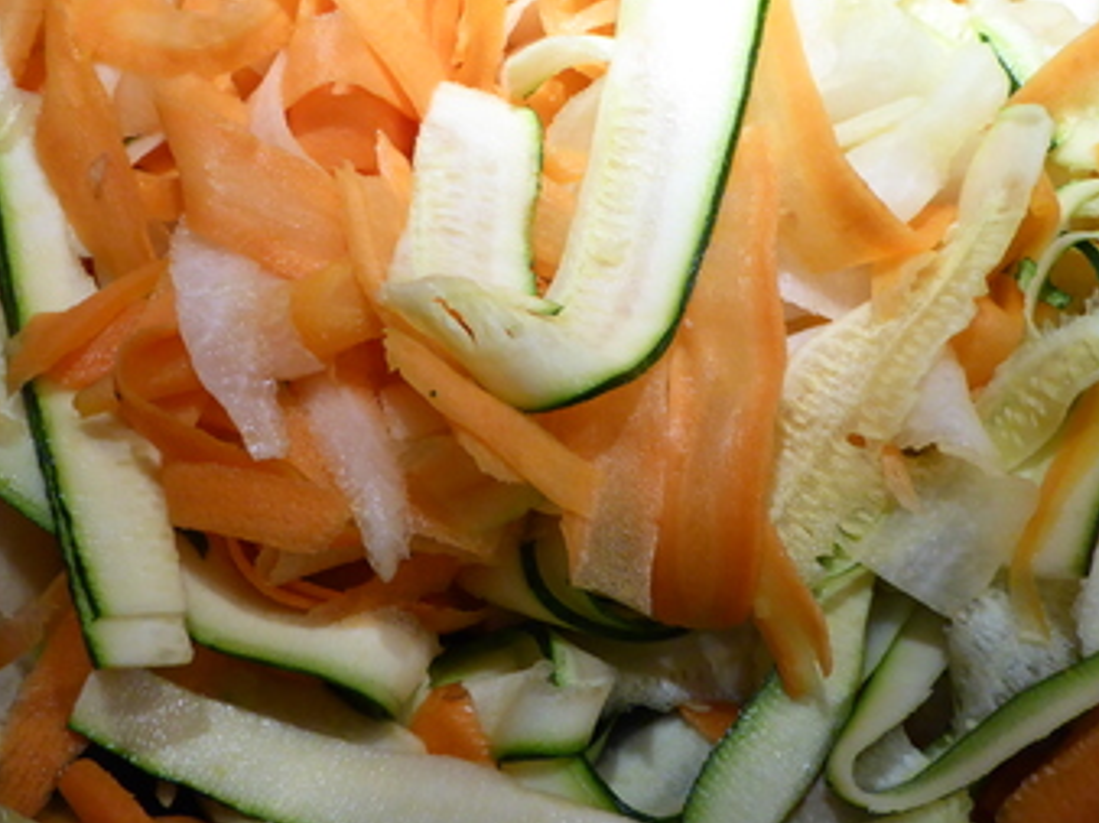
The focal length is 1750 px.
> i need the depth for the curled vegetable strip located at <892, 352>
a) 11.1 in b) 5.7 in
a)
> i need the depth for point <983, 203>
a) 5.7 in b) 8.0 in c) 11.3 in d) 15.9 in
c)
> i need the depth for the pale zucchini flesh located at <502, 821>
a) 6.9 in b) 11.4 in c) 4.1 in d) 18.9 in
b)
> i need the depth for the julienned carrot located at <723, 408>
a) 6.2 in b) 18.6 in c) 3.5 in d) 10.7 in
d)
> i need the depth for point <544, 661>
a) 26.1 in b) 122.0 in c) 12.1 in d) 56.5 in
c)
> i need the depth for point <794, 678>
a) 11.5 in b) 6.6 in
a)
